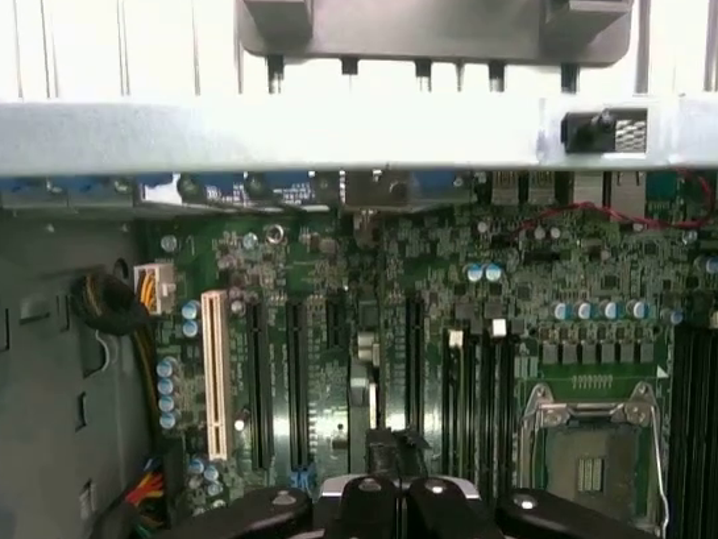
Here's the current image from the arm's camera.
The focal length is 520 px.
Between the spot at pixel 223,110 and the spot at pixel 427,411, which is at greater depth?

the spot at pixel 427,411

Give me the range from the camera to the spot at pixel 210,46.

about 27.9 cm

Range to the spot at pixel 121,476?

about 24.7 cm

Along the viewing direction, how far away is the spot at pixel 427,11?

about 27.5 cm

